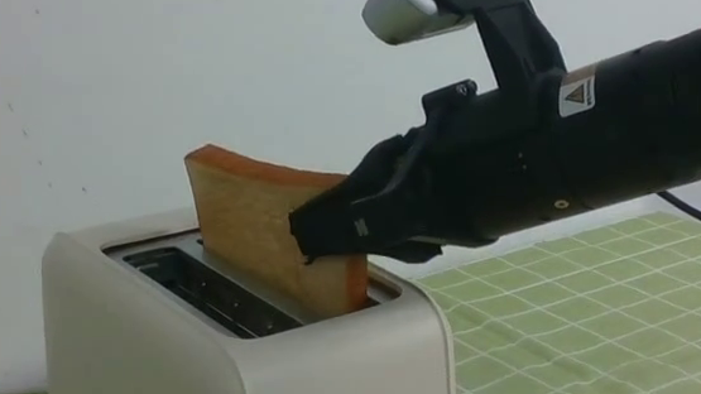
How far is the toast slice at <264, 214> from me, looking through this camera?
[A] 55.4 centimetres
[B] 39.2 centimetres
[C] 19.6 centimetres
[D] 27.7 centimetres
[A] 55.4 centimetres
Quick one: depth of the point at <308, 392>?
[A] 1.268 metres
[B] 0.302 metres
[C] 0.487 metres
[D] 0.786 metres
[C] 0.487 metres
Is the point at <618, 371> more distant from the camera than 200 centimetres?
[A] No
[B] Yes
[A] No
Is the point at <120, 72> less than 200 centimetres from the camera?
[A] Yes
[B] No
[A] Yes
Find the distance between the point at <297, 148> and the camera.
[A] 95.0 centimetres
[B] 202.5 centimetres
[A] 95.0 centimetres
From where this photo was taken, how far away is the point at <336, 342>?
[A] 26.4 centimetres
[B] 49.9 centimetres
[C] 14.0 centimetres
[B] 49.9 centimetres
